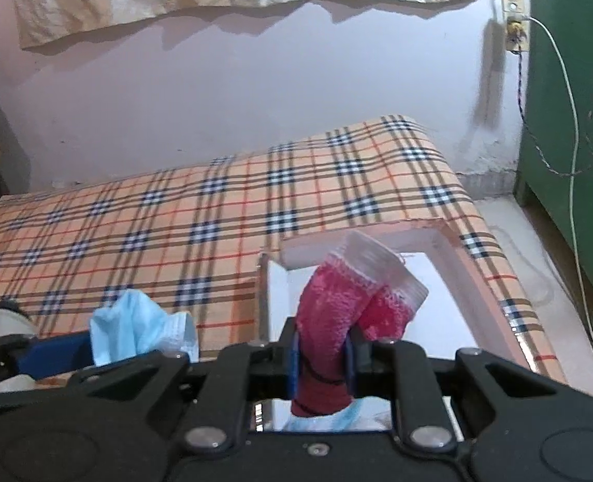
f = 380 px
> Estimate the distance that separates the plaid bedsheet @ (161, 227) and the surface at (146, 201). Round it.
0.08 meters
> Estimate depth: the surface at (506, 216). Round it.
1.07 meters
> At what distance from the camera does the surface at (261, 378) appear? Round it.
0.09 meters
